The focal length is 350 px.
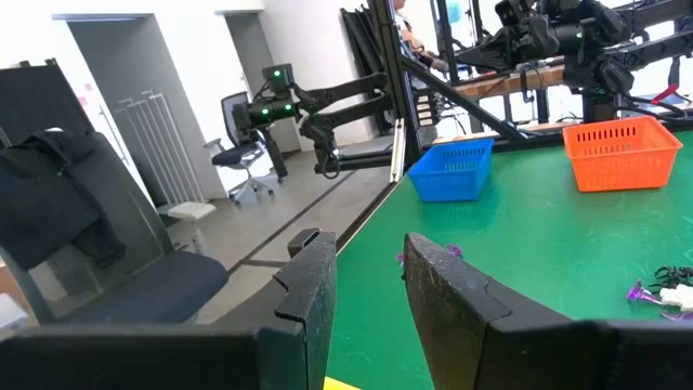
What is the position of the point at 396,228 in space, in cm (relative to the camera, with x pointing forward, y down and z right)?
(52.2, 5.2, 8.0)

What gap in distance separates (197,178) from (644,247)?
3.560 metres

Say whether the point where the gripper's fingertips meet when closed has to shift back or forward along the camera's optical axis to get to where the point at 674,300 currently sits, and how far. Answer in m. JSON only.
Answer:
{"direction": "forward", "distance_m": 0.158}

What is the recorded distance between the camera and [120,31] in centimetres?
313.9

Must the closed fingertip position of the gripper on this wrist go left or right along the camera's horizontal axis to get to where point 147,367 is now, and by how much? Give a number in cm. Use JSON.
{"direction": "left", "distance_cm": 3.0}

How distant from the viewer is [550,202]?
18.20 inches

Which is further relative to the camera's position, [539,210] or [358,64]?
[358,64]

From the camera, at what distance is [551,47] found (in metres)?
0.512

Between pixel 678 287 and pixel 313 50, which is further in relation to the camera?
pixel 313 50

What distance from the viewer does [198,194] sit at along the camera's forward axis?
3499mm

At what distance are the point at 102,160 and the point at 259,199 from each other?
1.652 metres

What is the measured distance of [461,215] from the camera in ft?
1.655

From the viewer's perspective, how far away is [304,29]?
380.0cm

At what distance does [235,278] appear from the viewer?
1.846 metres

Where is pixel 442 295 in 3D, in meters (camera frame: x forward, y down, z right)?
(0.076, 0.022, 0.021)

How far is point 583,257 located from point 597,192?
16.6cm

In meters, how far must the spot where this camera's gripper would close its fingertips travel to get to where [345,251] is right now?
0.391

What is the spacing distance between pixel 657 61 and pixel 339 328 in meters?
0.696

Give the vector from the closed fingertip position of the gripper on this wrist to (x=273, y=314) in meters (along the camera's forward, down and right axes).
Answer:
(-0.049, 0.002, -0.022)

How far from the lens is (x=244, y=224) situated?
2546 mm

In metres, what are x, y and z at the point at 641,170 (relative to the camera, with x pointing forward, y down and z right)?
(0.426, -0.027, 0.365)

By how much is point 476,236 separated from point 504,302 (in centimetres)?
39.5

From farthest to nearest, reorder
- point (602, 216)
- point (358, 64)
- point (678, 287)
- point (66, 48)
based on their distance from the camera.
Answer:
point (358, 64)
point (66, 48)
point (602, 216)
point (678, 287)

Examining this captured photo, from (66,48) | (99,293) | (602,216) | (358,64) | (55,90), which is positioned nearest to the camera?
(602,216)

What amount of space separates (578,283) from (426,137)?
591 mm

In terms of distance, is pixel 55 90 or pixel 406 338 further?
pixel 55 90

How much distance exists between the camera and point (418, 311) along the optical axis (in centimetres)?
9.1
